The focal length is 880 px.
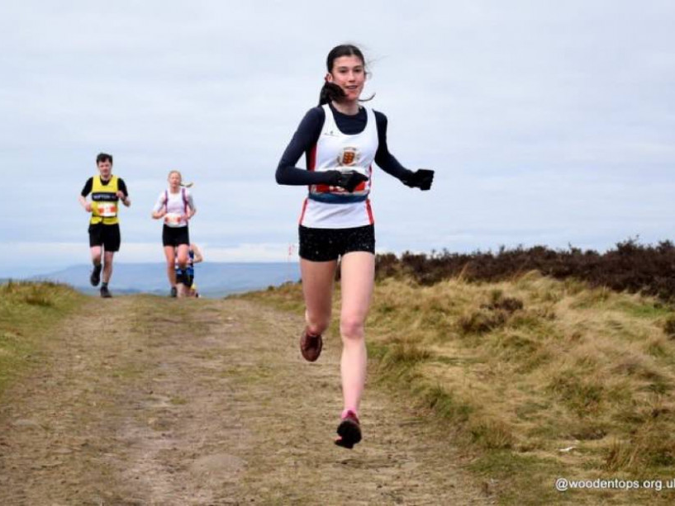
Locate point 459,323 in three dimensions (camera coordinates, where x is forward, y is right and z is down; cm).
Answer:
(1267, 175, 102)

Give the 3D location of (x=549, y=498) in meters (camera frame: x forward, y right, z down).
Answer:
(6.31, 1.52, 1.75)

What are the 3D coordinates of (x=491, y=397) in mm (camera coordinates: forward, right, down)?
(8910, 1549, 1458)

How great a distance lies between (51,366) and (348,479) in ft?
17.6

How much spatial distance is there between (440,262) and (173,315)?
7.97m

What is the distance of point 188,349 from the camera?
12243 millimetres

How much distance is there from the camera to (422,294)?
16.2m

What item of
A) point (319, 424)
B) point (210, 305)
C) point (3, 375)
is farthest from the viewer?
point (210, 305)

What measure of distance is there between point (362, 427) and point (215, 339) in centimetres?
534

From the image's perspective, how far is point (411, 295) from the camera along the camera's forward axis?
53.3 ft

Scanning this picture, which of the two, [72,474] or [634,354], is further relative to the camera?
[634,354]

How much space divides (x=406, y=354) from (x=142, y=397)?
3383 millimetres

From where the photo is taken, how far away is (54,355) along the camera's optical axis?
11.4 metres

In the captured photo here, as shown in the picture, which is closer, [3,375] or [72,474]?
[72,474]

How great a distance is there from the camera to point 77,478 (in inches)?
255

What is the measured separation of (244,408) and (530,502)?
3.45 meters

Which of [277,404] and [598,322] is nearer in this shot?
[277,404]

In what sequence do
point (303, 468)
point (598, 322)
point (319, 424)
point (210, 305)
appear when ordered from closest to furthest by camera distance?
point (303, 468) → point (319, 424) → point (598, 322) → point (210, 305)

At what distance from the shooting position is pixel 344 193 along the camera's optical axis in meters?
5.79

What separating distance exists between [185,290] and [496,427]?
44.7ft

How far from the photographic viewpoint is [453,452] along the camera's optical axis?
754 cm

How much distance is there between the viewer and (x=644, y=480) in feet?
21.7

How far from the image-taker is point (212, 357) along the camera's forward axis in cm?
1163
